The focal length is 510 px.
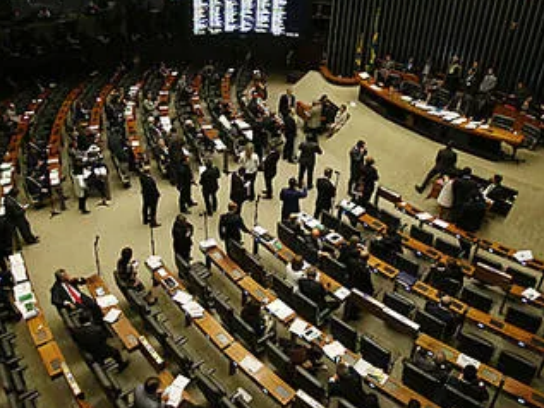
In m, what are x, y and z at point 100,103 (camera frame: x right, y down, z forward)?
(-5.50, -3.21, 15.72)

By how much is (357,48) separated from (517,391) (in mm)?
13628

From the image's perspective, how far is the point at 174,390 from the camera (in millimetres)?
6608

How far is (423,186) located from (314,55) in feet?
31.6

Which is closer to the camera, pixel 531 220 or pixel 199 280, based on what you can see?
pixel 199 280

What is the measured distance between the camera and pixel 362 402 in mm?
6815

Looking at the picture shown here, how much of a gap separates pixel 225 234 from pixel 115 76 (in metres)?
11.4

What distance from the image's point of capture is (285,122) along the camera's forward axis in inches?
532

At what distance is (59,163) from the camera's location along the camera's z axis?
471 inches

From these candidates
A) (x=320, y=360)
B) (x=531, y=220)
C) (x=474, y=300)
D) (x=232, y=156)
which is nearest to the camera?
(x=320, y=360)

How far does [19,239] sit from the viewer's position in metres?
10.6

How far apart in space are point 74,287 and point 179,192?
453 cm

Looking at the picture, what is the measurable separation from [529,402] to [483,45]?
12.0 m

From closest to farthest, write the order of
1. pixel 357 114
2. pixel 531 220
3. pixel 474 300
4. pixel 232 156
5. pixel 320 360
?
pixel 320 360, pixel 474 300, pixel 531 220, pixel 232 156, pixel 357 114

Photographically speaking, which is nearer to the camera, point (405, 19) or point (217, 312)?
point (217, 312)

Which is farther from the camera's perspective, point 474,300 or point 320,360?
point 474,300

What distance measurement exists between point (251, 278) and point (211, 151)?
566cm

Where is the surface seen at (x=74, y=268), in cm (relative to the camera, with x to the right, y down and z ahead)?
(-386, 124, 980)

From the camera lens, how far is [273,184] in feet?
43.4

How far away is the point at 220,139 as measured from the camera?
44.8 feet

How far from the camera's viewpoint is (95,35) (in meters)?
21.1

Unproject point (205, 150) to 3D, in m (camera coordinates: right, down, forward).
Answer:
(-1.84, -1.48, 13.65)

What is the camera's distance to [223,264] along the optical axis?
9.25m
